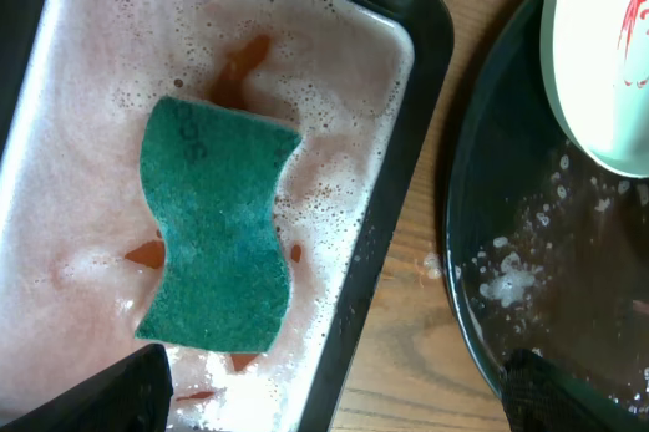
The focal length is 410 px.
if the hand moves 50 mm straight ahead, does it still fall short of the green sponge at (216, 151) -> yes
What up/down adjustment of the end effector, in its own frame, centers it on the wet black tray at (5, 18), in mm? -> 76 up
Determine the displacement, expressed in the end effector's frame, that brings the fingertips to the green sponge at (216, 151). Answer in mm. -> 55 left, 21 up and 110 forward
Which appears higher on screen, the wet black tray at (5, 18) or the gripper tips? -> the wet black tray at (5, 18)
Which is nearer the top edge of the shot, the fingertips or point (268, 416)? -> the fingertips
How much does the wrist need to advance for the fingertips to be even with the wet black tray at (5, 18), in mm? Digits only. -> 120
